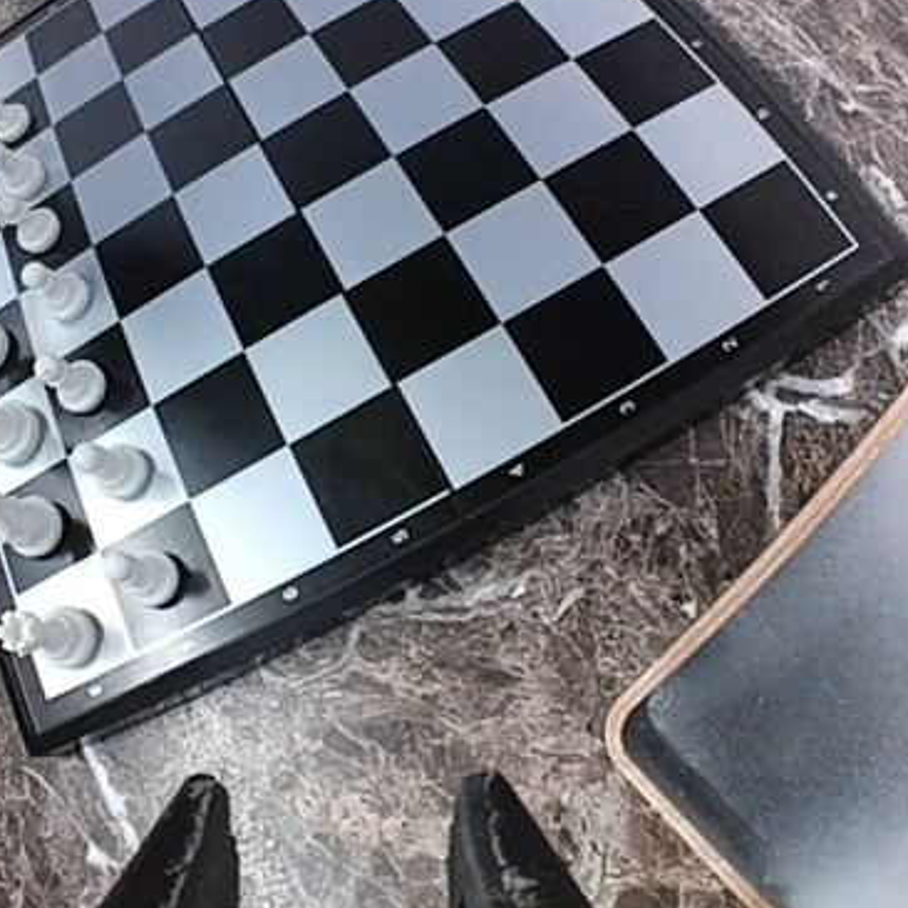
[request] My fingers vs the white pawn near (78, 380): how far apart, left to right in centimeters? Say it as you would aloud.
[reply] Eight centimetres left
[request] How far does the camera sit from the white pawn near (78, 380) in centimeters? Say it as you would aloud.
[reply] Twenty-five centimetres
